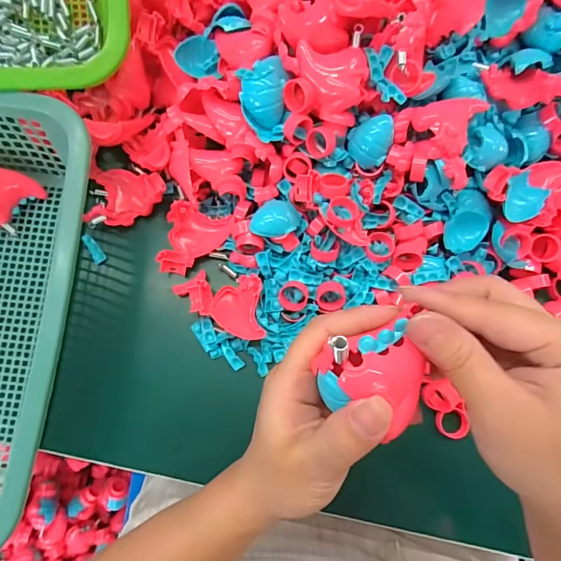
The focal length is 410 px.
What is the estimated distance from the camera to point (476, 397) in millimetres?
184

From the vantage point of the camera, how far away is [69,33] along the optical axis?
0.405 metres

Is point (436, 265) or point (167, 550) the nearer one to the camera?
point (167, 550)

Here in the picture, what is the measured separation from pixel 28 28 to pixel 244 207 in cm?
27.2

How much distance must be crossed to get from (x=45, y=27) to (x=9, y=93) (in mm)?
120

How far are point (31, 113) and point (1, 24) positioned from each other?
126 mm

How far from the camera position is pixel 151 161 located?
0.377 meters

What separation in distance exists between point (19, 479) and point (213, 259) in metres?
0.226

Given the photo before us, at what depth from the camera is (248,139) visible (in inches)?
13.97

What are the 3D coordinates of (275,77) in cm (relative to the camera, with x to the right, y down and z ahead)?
(-0.5, -17.0, 34.7)

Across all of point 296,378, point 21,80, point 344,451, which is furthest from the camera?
point 21,80

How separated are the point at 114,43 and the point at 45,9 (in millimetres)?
125

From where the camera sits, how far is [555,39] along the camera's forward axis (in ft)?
1.175

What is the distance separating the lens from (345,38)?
0.346 m

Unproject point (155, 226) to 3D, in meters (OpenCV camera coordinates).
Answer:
(-0.125, -0.054, 0.415)

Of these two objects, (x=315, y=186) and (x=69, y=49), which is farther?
(x=69, y=49)

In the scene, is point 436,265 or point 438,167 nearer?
point 438,167

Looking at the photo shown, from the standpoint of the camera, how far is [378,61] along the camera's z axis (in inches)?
13.56

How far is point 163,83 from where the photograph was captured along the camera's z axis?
1.345 ft

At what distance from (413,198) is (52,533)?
2.519ft

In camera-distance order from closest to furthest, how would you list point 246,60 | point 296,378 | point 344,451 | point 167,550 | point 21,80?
point 344,451 → point 296,378 → point 167,550 → point 21,80 → point 246,60

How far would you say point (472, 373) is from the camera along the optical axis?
7.25 inches

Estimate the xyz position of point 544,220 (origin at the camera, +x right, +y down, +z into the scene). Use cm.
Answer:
(23.2, -5.2, 36.4)
